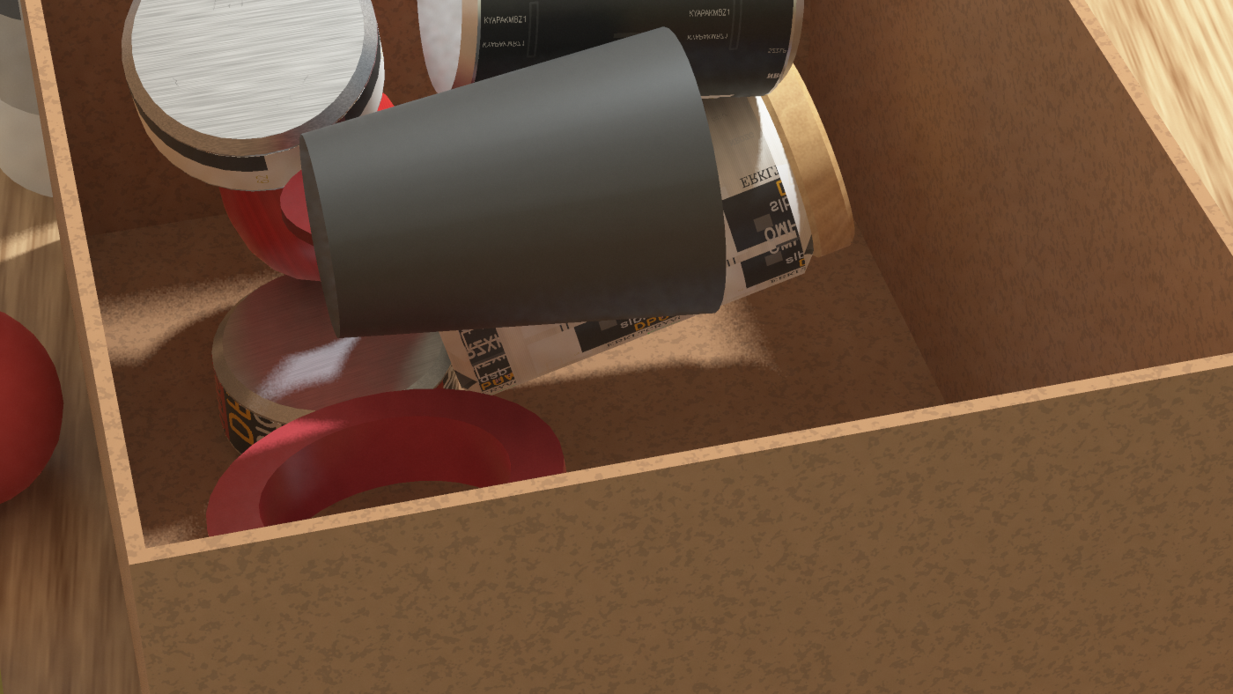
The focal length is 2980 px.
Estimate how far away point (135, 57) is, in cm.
98.0
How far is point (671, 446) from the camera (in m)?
1.04
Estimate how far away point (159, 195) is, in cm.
112.8
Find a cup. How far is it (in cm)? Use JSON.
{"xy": [523, 199], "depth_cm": 83.8}
